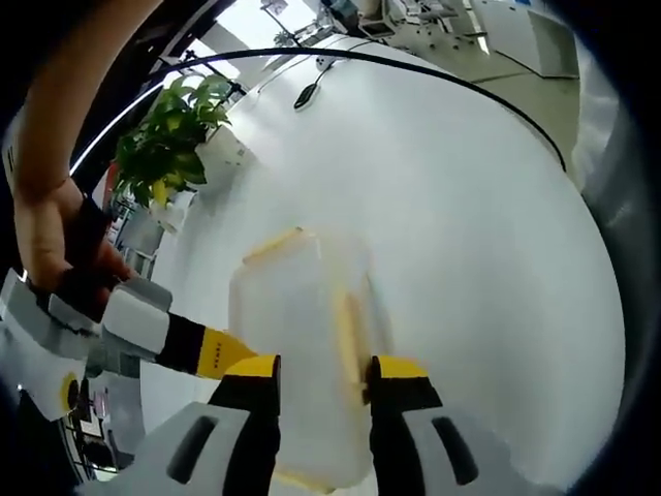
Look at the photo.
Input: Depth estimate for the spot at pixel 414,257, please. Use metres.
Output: Estimated at 0.17 m.
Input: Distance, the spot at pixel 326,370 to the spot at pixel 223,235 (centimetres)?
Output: Close to 34 cm.
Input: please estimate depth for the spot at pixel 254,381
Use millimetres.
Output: The spot at pixel 254,381 sits about 76 mm away.
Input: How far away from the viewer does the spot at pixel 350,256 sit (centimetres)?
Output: Roughly 21 cm from the viewpoint.
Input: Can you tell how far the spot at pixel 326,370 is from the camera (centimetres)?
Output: Approximately 18 cm.
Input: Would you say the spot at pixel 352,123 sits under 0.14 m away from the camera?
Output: no
